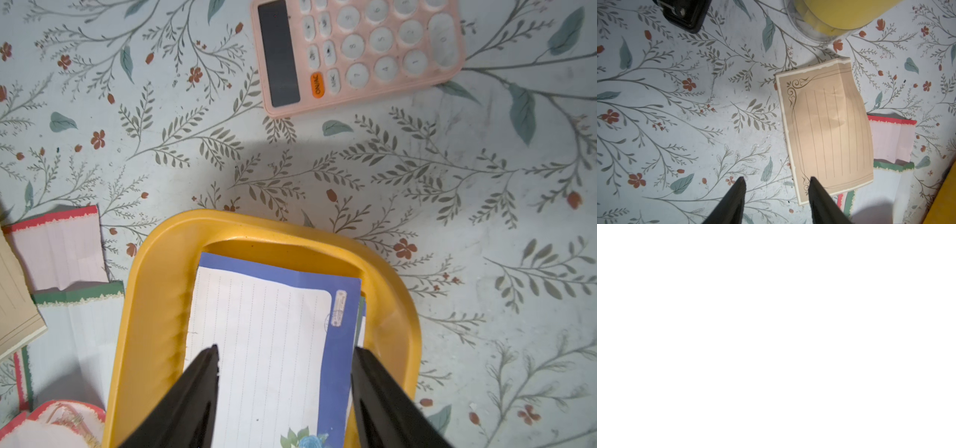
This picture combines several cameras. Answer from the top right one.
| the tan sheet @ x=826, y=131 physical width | 0.126 metres. |
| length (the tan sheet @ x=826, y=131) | 0.190 metres. |
